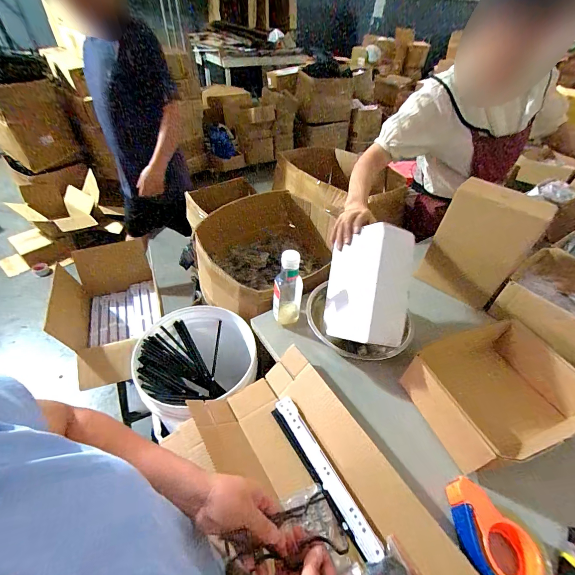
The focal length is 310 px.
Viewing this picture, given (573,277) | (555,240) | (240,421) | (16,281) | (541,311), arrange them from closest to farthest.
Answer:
(240,421) → (541,311) → (573,277) → (555,240) → (16,281)

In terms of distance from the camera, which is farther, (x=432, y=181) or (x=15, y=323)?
(x=15, y=323)

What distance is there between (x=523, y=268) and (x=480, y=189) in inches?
12.97

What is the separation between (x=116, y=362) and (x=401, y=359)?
2.683 ft

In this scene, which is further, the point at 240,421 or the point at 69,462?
the point at 240,421

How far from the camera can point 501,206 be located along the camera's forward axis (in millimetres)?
731

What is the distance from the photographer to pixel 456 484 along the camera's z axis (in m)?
0.518

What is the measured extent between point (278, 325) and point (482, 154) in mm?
892

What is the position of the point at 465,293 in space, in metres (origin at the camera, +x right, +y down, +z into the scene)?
(0.500, 0.017, 0.857)

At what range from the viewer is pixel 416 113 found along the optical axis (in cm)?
89.3

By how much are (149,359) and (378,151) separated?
0.868 metres

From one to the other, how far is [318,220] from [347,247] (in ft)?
1.454

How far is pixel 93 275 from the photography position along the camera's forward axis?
48.21 inches

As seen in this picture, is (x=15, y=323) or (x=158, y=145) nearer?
(x=158, y=145)

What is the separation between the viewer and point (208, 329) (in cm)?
90.9

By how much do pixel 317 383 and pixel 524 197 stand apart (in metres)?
0.635

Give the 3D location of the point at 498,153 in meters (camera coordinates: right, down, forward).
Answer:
(0.695, -0.442, 1.005)

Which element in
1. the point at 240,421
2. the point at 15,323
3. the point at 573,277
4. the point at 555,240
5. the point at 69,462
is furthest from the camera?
the point at 15,323

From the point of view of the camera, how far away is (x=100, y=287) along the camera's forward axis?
121.6 cm

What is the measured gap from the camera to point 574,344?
0.720 meters

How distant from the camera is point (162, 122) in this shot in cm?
128.9

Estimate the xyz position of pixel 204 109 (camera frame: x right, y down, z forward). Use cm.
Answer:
(-32.9, -70.0, 120.2)

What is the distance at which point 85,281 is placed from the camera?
119.6cm
